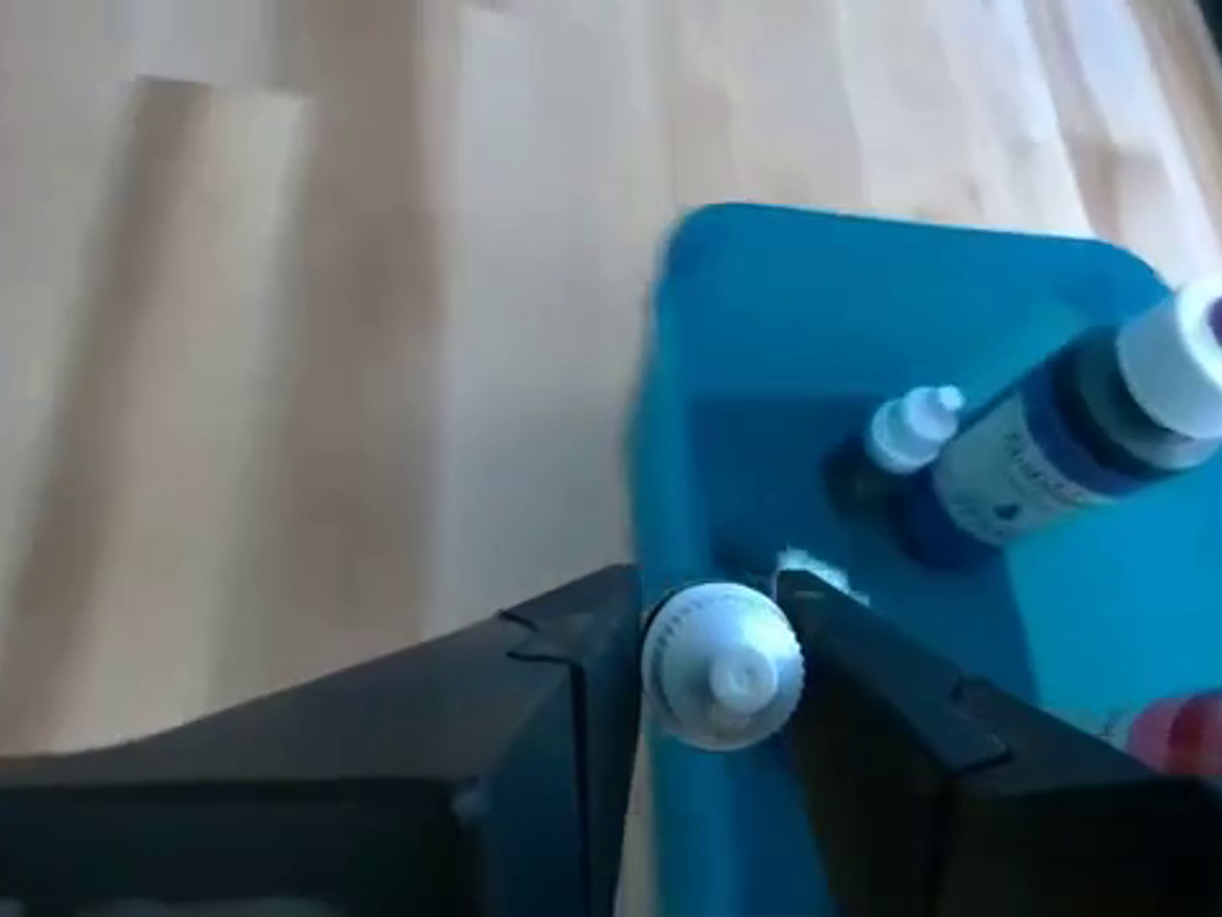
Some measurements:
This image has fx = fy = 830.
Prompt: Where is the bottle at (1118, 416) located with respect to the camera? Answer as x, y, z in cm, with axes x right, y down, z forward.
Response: [9.6, -0.9, 16.4]

